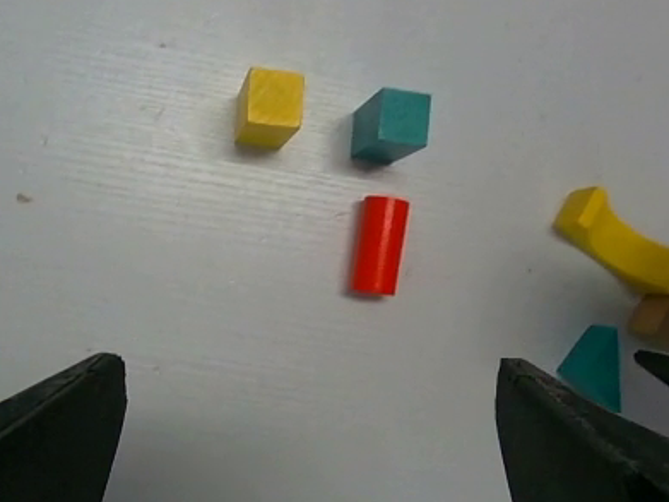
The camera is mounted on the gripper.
**Question:** Hit the yellow block at <649, 264> from its left side, as seen in the image: would it move toward the picture's middle?
**Answer:** no

**Question:** For someone opposite the camera, to bring the teal block at <589, 370> closer to the red cylinder at <384, 213>, should I say move it to your left or right?
**Answer:** right

**Question:** If you removed whichever of the yellow block at <649, 264> or the red cylinder at <384, 213> is further right in the image, which would remain?
**Answer:** the red cylinder

**Question:** Would pulling the teal block at <589, 370> to the right bring it closer to the centre of the photo?
**Answer:** no

